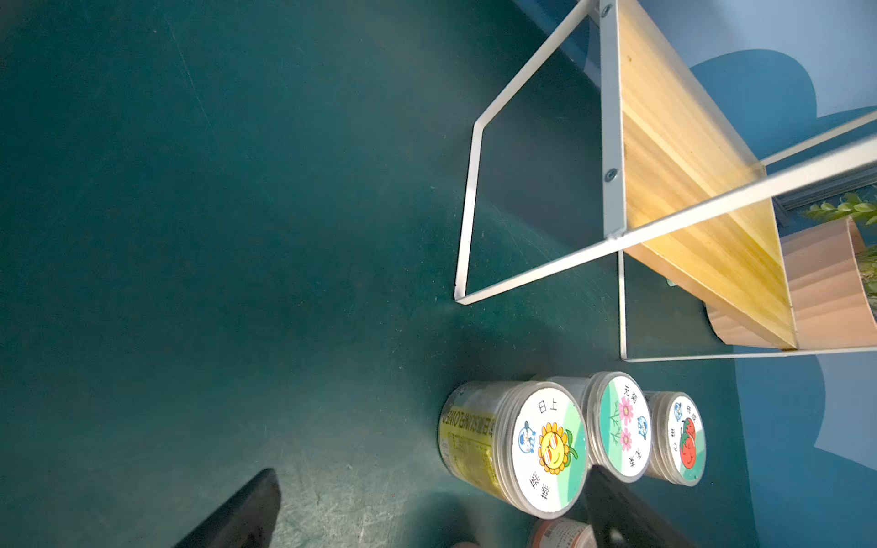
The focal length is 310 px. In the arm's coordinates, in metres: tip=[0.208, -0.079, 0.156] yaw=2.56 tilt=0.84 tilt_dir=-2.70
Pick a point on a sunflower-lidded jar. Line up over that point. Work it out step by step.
Sunflower-lidded jar: pixel (513, 440)
Spot straight below the gripper: (330, 412)
Gap right in the picture ≈ 0.093 m
Gap up in the picture ≈ -0.013 m
Picture right, in the arm's axes = (cos(yaw), sin(yaw)) = (cos(2.56), sin(2.56)) = (-0.836, 0.549)
Picture up, in the arm's axes = (-sin(yaw), cos(yaw)) = (-0.549, -0.836)
Move = gap right · picture right + gap up · picture up = 0.093 · (-0.836, 0.549) + (-0.013) · (-0.549, -0.836) = (-0.071, 0.062) m
Target = tip + move = (0.208, -0.079) + (-0.071, 0.062) = (0.137, -0.017) m
Length of the move = √((-0.071)² + 0.062²) = 0.094 m
Lined up before the move (within 0.02 m)? 0.094 ≥ 0.02, so no
